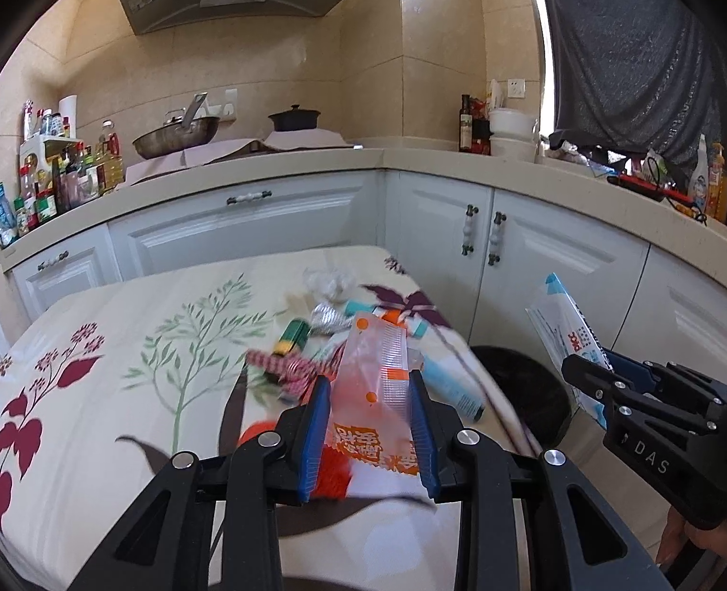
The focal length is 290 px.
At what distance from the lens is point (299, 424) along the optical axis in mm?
83

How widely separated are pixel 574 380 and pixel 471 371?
0.352 ft

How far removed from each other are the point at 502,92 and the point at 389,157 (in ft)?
2.155

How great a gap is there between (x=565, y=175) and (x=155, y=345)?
62.8cm

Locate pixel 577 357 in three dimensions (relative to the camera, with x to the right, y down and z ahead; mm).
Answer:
(127, 35, 137)

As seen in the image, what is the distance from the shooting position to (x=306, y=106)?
110.8cm

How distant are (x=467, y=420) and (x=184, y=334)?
303mm

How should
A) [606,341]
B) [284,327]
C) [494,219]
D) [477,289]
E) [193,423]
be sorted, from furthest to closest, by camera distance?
[477,289] > [494,219] > [606,341] > [284,327] > [193,423]

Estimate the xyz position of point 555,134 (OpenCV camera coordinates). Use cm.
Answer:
(65.9, -57.0, 73.7)

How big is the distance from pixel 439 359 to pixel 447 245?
51.4 centimetres

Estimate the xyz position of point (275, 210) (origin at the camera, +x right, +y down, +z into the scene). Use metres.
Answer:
(-0.234, -0.227, 0.738)

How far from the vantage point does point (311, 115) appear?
2.932 ft

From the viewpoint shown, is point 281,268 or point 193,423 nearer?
point 193,423

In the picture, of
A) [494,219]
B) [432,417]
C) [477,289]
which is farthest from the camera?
[477,289]

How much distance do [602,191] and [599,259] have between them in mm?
121

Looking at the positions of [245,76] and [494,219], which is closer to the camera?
[494,219]

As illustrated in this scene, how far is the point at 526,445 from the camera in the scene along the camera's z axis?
0.165 meters

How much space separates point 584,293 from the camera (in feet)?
1.366

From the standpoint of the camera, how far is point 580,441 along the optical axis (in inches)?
17.41

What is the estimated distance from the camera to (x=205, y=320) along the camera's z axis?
316mm

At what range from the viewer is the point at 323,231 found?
834 millimetres

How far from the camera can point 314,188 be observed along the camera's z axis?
0.764m

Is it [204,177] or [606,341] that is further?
[204,177]
